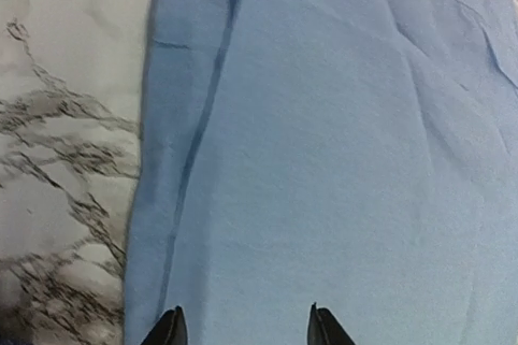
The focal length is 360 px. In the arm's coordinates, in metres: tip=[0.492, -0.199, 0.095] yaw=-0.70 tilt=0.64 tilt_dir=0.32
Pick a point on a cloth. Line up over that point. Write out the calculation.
Cloth: pixel (360, 149)
Going straight down, the gripper lands at: (185, 262)
Error right in the image ≈ 0.109 m
Error up in the image ≈ 0.058 m
Image right, in the arm's axes = (cos(yaw), sin(yaw)) = (cos(-0.70), sin(-0.70)) = (0.765, -0.644)
Image up, in the arm's axes = (-sin(yaw), cos(yaw)) = (0.644, 0.765)
Move = error right · image right + error up · image up = 0.109 · (0.765, -0.644) + 0.058 · (0.644, 0.765) = (0.121, -0.026) m
Goal = tip + move = (0.492, -0.199) + (0.121, -0.026) = (0.613, -0.225) m
Length of the move = √(0.121² + (-0.026)²) = 0.124 m
Lined up already (within 0.02 m)? 0.124 ≥ 0.02, so no
